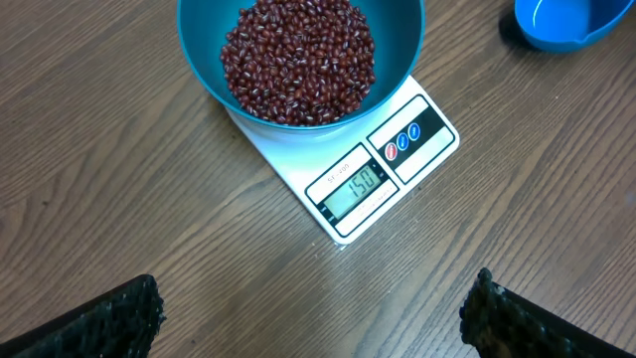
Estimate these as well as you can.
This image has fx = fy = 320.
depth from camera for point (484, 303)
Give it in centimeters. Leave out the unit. 9.2
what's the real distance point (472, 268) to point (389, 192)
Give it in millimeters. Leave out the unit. 107
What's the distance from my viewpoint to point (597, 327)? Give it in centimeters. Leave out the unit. 29.4
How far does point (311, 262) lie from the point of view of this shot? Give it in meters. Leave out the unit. 0.290
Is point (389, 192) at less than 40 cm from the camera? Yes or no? Yes
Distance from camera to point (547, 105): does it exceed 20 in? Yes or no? No
